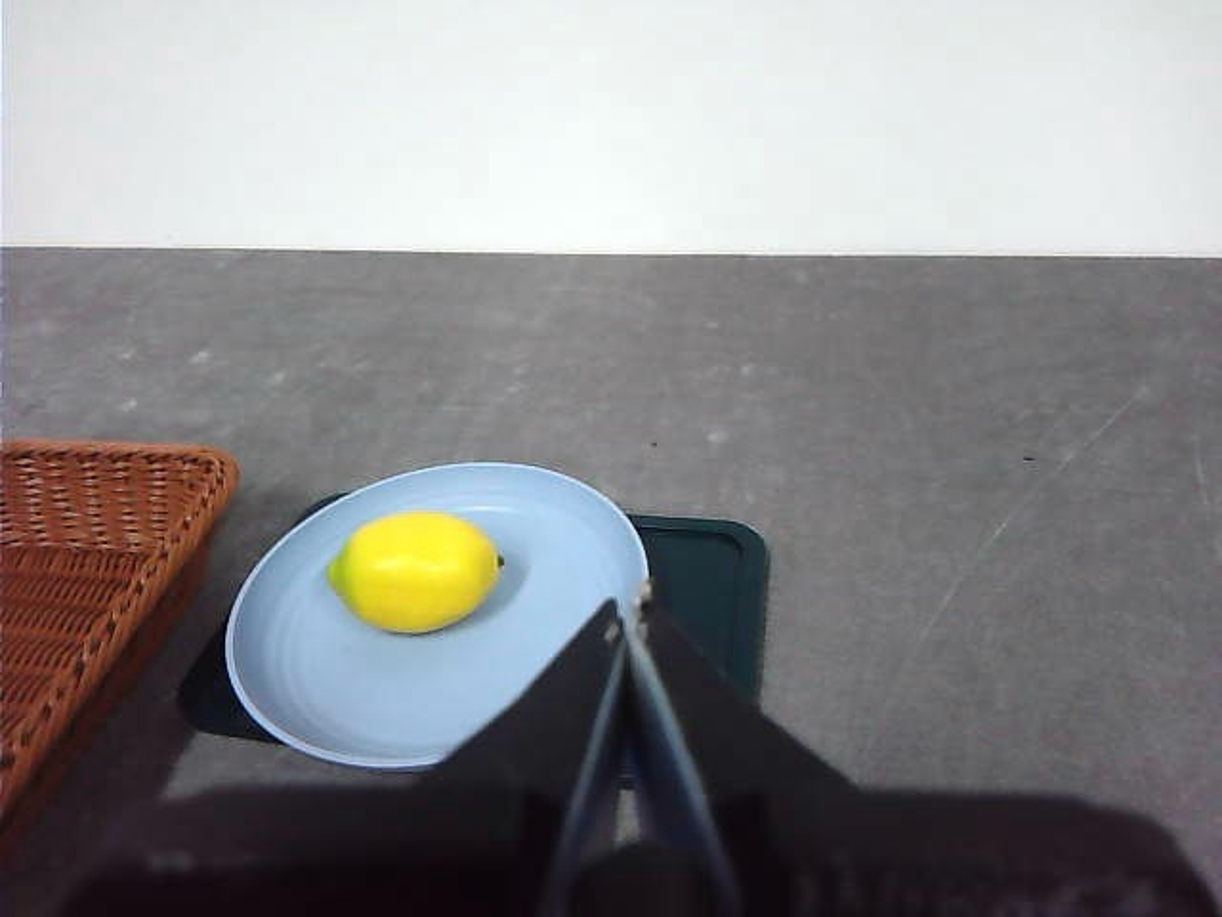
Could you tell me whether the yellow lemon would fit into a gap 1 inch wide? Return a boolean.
False

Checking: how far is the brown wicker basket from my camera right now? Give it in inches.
18.6 inches

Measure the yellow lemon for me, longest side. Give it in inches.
3.1 inches

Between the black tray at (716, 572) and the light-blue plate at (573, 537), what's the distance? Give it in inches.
3.1 inches

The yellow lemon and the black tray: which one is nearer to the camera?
The yellow lemon

